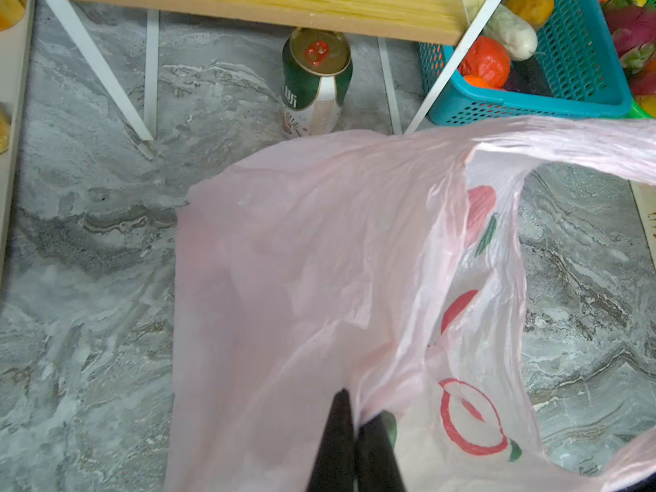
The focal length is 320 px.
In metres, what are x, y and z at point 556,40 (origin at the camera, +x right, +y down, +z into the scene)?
(0.344, -0.290, 0.431)

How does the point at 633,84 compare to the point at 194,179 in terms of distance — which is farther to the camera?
the point at 633,84

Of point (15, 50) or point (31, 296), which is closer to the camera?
point (31, 296)

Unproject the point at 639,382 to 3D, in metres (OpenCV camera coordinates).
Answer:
(0.405, 0.166, 0.381)

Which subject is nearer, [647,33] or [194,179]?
[194,179]

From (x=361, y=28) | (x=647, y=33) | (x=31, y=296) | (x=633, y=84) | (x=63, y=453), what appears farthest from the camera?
(x=633, y=84)

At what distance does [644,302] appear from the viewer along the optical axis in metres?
0.413

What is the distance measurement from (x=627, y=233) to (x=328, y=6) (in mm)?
523

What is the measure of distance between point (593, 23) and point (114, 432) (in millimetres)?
691

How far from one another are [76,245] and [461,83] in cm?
39.4

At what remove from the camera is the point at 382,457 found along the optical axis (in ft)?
0.224

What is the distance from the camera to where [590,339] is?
384mm

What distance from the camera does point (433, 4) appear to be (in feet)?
0.800

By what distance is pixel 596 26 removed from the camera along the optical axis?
38.1 cm

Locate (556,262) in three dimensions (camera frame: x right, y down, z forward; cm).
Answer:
(31.1, 2.0, 40.3)

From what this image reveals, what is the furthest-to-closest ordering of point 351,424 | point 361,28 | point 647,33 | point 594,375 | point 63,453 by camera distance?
point 647,33, point 594,375, point 63,453, point 361,28, point 351,424

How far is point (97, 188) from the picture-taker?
1.073 ft

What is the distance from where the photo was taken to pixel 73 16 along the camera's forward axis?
209 mm

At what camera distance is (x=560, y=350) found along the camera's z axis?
0.373 meters

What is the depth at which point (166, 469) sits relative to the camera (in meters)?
0.286

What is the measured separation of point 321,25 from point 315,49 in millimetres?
44

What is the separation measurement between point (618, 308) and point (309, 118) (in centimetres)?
47.2

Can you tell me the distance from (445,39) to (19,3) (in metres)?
0.420
